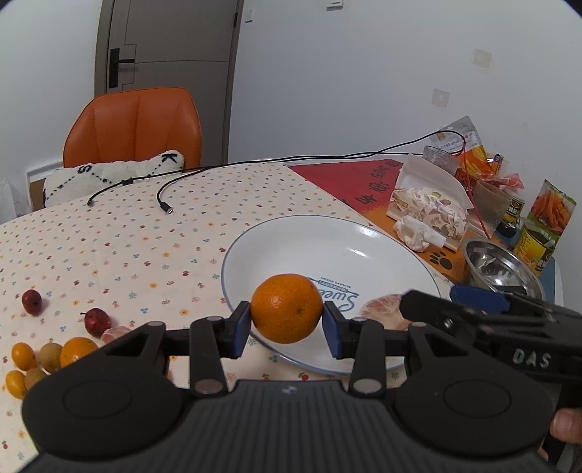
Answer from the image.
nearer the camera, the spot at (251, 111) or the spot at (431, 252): The spot at (431, 252).
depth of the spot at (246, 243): 265 mm.
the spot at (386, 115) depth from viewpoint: 828 mm.
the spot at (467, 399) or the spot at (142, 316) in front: The spot at (467, 399).
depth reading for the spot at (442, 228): 380 mm.
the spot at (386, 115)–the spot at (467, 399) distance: 967 mm.
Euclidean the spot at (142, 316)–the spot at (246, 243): 123 mm.
